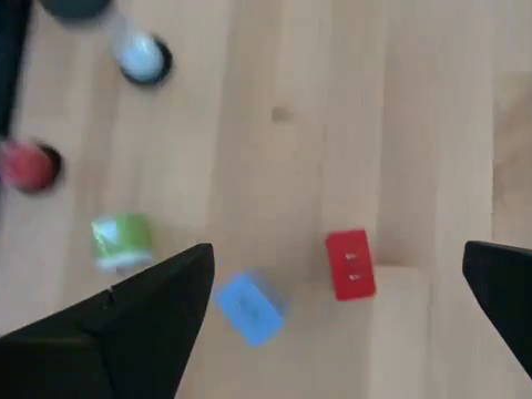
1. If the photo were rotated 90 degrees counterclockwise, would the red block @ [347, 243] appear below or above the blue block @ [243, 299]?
Above
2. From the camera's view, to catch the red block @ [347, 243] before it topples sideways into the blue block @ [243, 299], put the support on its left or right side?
Left
